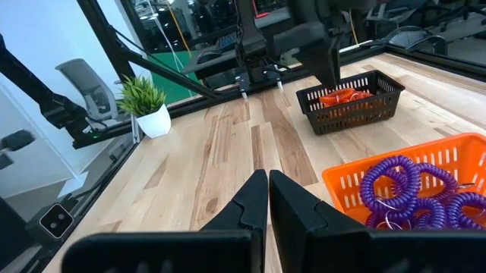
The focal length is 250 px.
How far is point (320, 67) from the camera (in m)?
0.346
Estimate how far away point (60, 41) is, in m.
2.898
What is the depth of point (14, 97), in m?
2.489
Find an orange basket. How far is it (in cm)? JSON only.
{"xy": [456, 152], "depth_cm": 24.3}
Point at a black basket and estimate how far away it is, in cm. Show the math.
Pixel: (368, 110)
Endpoints: (306, 114), (404, 88)
Apparent size = sqrt((404 - 306)^2 + (114 - 88)^2) = 101 px
Real size: about 15.0 cm
Depth = focal length * real size / apparent size = 250 * 15.0 / 101 = 37.1 cm
